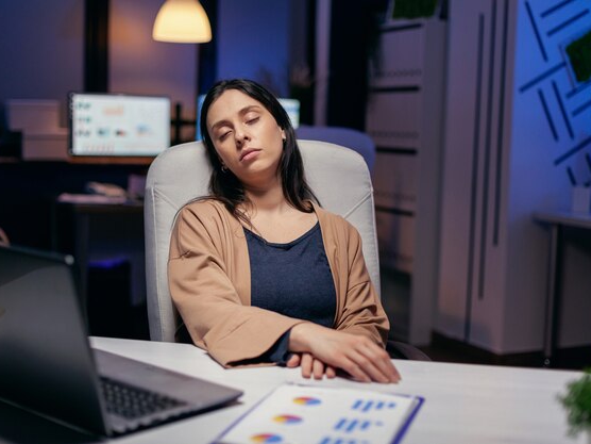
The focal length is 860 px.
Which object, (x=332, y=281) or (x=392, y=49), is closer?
(x=332, y=281)

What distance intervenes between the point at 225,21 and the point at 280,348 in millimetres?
4781

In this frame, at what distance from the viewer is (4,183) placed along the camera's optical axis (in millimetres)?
5015

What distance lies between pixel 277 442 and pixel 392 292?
409 centimetres

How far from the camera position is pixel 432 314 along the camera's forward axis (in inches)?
193

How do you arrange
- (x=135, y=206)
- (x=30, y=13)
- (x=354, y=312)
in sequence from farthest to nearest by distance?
(x=30, y=13), (x=135, y=206), (x=354, y=312)

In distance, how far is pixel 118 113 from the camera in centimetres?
492

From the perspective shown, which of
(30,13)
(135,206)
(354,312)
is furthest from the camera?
(30,13)

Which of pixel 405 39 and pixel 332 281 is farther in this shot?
pixel 405 39

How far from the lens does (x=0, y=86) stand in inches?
211

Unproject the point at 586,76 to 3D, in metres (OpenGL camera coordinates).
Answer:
(1.49, 0.75, -4.43)

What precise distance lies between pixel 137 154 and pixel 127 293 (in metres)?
0.79

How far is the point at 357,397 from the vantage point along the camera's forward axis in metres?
1.23

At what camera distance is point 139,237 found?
4.84 m

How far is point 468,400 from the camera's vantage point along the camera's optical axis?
1.25m

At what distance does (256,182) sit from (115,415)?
1003 mm

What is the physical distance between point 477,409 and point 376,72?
13.3ft

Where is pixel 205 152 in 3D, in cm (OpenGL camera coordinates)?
(-22, 17, -207)

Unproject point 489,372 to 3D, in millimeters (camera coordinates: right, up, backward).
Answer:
(317, -245, -1411)

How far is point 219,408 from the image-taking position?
119cm

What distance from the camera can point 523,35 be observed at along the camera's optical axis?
425cm

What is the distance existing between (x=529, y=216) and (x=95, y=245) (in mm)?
2302
